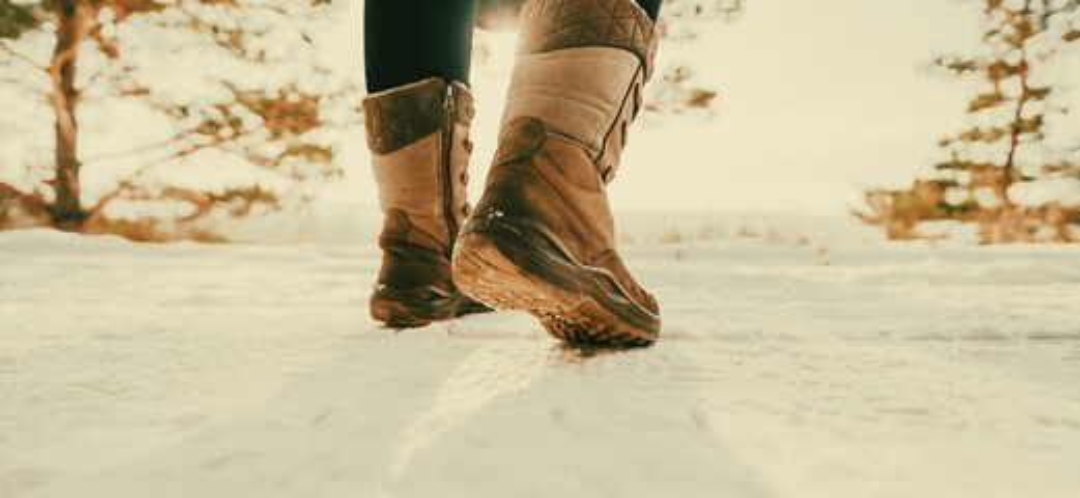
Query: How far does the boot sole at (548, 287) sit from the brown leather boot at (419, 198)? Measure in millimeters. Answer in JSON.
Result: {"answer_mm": 382}
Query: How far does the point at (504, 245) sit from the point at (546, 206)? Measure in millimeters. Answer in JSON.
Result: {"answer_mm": 77}
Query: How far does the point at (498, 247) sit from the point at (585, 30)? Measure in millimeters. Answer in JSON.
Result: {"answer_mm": 241}
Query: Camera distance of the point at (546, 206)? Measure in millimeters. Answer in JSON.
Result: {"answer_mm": 760}
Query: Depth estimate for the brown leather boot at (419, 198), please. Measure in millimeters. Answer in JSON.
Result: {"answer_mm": 1041}
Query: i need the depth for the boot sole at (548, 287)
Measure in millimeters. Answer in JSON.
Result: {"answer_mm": 710}
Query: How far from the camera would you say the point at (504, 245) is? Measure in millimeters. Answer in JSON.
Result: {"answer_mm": 704}
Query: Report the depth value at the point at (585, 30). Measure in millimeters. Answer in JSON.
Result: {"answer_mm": 785}
